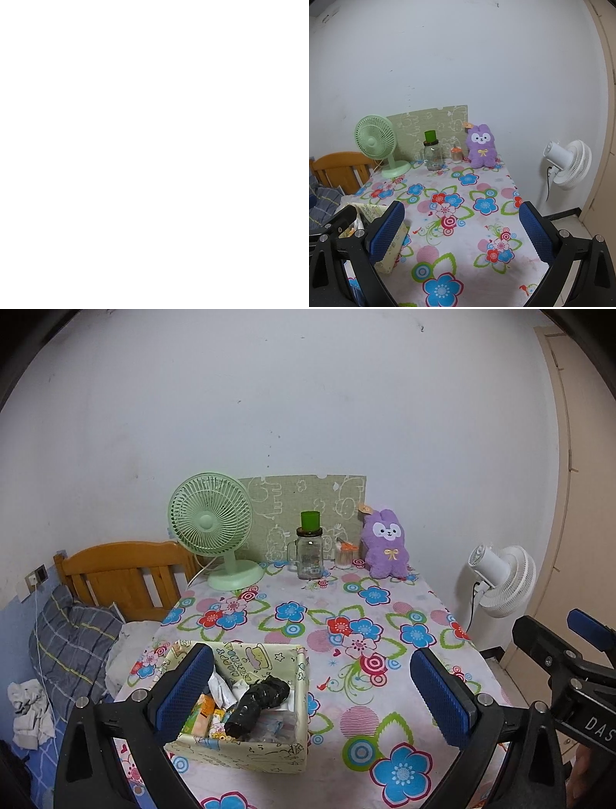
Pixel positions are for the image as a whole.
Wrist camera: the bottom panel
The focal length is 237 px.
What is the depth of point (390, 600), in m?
0.57
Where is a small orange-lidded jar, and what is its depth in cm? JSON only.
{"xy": [343, 556], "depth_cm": 71.9}
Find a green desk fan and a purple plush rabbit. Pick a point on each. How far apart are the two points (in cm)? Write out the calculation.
Green desk fan: pixel (216, 527), depth ≈ 51.2 cm
Purple plush rabbit: pixel (386, 544), depth ≈ 66.1 cm
Difference across the image ≈ 43.9 cm
Depth difference = 66.1 − 51.2 = 14.9 cm
Straight-line distance = √(difference across the image² + depth difference²) = √(43.9² + 14.9²) = 46.4 cm
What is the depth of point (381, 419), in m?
0.59
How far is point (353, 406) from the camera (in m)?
0.57
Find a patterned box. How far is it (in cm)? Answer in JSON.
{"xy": [270, 751], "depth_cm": 17.9}
